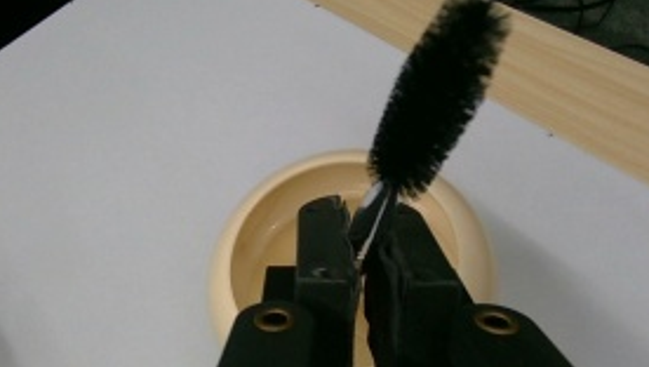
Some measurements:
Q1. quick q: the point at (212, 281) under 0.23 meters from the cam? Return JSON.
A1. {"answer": true}

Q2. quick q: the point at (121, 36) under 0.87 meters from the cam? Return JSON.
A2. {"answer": true}

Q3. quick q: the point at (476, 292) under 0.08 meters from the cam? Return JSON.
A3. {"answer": false}

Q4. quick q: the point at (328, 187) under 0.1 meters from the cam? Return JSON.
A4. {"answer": false}

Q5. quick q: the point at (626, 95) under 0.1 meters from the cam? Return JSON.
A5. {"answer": false}

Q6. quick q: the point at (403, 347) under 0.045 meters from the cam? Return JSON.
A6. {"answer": false}

